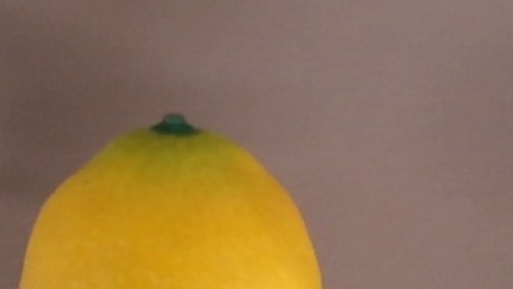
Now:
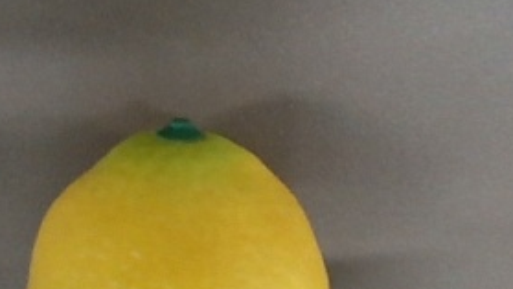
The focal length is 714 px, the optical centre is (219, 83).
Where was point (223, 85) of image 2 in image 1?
[439, 113]
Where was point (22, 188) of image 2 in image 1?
[329, 153]
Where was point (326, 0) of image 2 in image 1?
[496, 78]
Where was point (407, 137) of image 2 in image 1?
out of view
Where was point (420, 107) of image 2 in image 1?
out of view
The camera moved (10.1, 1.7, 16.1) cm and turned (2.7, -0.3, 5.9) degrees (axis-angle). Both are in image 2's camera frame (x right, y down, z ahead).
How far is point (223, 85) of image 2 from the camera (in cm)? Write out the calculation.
In image 1: (439, 113)
Lens distortion: small
With the camera's turn undone = (439, 113) rotated by (-2.7, 0.3, -5.9) degrees = (447, 124)
Disparity in x = 447 - 223 = 224 px
Pixels from centre = 447 - 219 = 228 px
Depth = (focal length * move right - pixels from centre * move ahead) / disparity = (714 * 10.1 - 228 * 16.1) / 224 = (7211.4 - 3670.8) / 224 = 3540.6 / 224 = 15.8 cm
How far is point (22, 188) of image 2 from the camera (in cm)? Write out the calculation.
In image 1: (329, 153)
Lens distortion: small
With the camera's turn undone = (329, 153) rotated by (-2.7, 0.3, -5.9) degrees = (342, 175)
Disparity in x = 342 - 22 = 320 px
Pixels from centre = 342 - 219 = 123 px
Depth = (focal length * move right - pixels from centre * move ahead) / disparity = (714 * 10.1 - 123 * 16.1) / 320 = (7211.4 - 1980.3) / 320 = 5231.1 / 320 = 16.3 cm
